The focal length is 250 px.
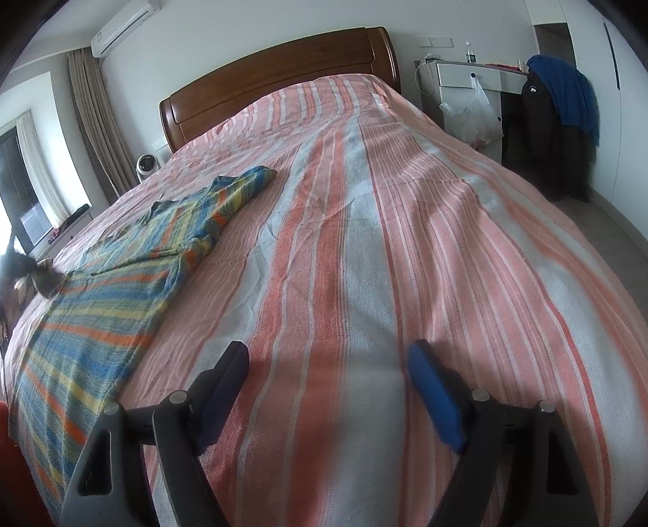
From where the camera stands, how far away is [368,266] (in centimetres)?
14.8

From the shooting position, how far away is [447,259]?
0.134 metres

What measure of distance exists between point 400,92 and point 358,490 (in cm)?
187.7

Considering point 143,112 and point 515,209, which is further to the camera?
point 143,112

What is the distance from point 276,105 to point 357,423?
1.541 meters

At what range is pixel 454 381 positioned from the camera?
0.233 feet

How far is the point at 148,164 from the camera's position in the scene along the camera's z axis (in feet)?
5.855

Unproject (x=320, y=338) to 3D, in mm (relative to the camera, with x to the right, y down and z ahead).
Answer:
(-2, 36, 118)

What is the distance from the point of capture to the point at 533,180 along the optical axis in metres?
1.188

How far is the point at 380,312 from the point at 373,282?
0.070 feet

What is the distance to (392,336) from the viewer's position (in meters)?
0.108

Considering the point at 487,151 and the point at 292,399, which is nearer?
the point at 292,399

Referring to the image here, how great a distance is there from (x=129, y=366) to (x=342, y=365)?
0.448ft

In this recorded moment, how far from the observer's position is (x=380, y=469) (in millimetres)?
65

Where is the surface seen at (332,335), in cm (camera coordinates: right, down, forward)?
(0.4, 3.4, 11.8)

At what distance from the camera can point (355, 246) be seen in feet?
0.544

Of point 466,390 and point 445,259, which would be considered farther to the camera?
point 445,259

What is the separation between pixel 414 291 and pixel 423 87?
1.824m

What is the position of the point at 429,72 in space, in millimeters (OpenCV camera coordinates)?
(637, -1189, 1139)

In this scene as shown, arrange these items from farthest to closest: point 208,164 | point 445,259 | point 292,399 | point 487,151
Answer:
point 487,151, point 208,164, point 445,259, point 292,399

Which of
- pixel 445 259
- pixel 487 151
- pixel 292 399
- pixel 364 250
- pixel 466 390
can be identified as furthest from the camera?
pixel 487 151

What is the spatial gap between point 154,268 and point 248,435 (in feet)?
0.675

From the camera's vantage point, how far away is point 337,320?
0.406 ft
